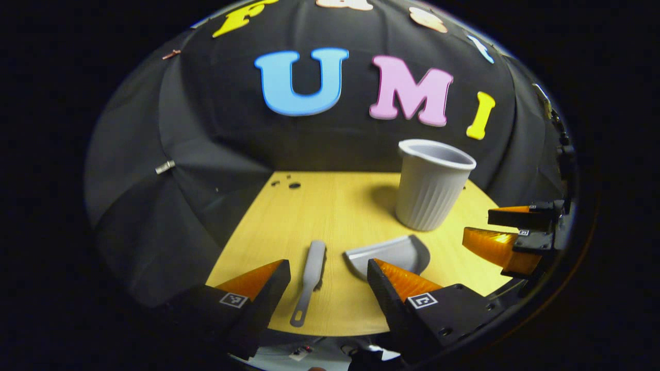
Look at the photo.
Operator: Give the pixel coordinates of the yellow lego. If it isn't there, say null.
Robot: null
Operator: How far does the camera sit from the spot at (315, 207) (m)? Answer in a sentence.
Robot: In camera coordinates, the spot at (315, 207) has a depth of 0.446 m.
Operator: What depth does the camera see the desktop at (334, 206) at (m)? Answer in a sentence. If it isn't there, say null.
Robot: Looking through the camera, the desktop at (334, 206) is about 0.446 m away.
